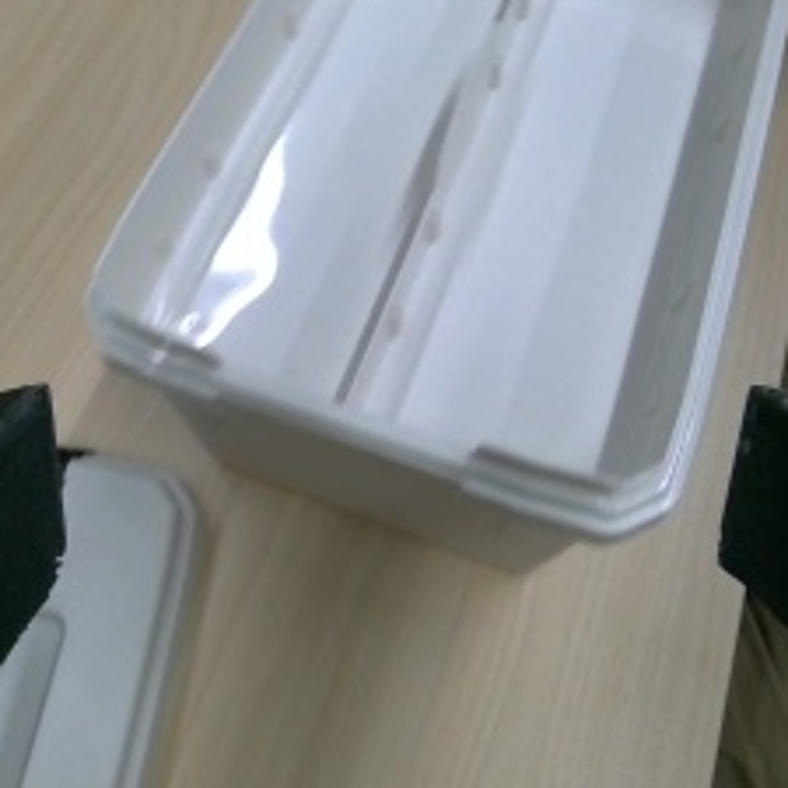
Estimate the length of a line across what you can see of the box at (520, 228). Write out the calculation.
Physical size ~ 18.7 cm
Edges: (169, 147), (735, 279)
Size in the image = sqrt((735 - 169)**2 + (279 - 147)**2) = 581 px
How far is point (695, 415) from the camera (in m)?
0.20
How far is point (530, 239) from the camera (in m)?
0.35
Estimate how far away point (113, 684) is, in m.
0.28
